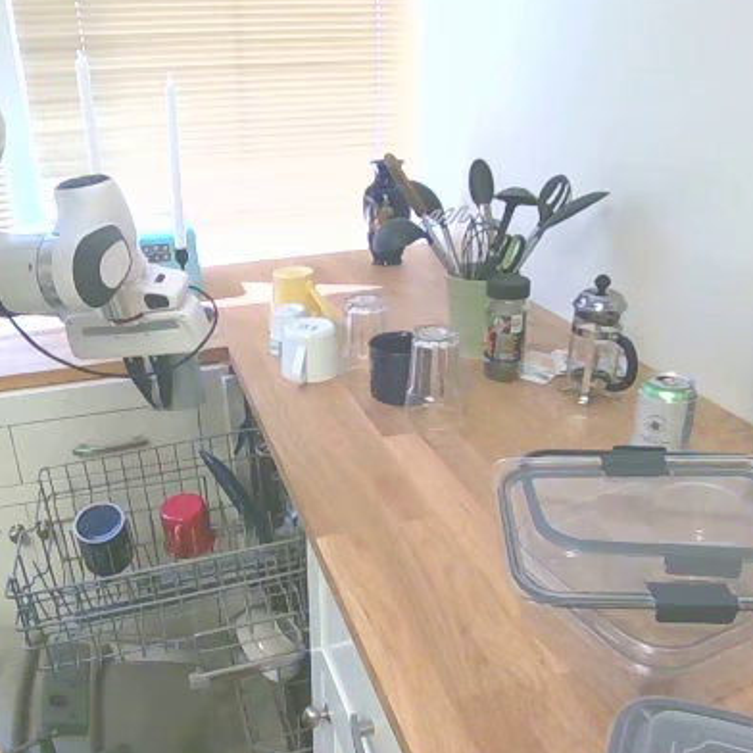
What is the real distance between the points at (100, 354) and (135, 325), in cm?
7.7
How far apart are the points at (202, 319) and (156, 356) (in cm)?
9.0
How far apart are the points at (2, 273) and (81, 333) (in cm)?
18.7
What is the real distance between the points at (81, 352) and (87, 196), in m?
0.253
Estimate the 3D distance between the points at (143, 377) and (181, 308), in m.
0.148
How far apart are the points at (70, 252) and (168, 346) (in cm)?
22.4
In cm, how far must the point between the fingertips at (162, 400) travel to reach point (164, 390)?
3.1
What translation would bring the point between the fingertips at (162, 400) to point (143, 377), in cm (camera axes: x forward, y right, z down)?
-3.5, -2.2, -3.4
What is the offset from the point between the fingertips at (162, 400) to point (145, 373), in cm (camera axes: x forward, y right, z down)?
-3.9, -1.9, -4.0
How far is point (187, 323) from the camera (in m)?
0.991
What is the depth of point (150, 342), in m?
1.027
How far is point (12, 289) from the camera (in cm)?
87.0
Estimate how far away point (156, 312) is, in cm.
98.3
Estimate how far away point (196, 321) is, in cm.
99.6
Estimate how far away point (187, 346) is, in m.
1.020
